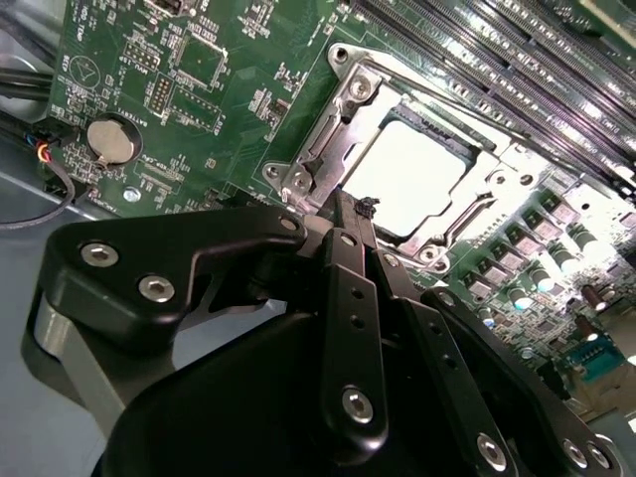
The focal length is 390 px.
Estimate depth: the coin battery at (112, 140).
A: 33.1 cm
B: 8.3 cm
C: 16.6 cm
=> C
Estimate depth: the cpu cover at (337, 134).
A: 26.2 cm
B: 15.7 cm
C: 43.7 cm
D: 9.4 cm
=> B
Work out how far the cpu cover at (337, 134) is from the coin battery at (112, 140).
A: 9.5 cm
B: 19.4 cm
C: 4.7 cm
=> A
